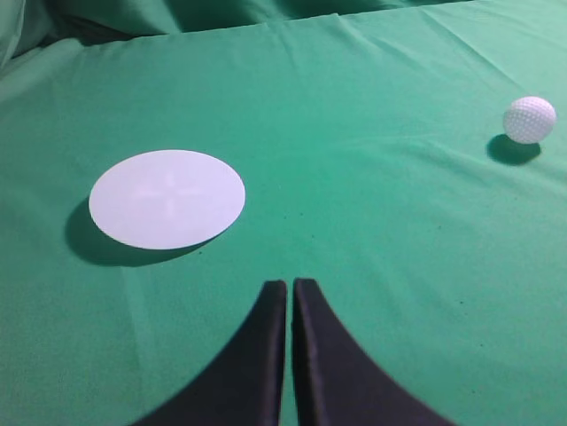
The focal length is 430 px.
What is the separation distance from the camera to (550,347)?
24.0 cm

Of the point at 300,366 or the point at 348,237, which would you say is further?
the point at 348,237

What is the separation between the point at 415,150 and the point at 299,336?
1.077 feet

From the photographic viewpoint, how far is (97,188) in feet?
1.15

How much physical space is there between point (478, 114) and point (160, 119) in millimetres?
324

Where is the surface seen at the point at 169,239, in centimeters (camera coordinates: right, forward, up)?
(-8.1, 31.2, -2.9)

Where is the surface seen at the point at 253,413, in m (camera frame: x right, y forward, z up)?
(-0.004, 0.062, -0.030)

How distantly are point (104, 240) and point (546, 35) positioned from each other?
0.59 m

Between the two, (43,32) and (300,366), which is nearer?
(300,366)

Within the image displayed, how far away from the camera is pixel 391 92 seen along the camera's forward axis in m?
0.48

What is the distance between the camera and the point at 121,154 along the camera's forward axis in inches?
16.22

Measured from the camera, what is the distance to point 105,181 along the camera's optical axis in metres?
0.36

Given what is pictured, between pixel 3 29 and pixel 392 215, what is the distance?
0.57 m

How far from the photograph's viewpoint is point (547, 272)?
11.00 inches

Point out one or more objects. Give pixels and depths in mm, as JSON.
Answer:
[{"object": "flat white round plate", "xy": [167, 199], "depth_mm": 344}]

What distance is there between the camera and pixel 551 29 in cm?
59.1

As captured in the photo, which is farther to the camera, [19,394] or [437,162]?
[437,162]

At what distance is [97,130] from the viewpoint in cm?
45.1
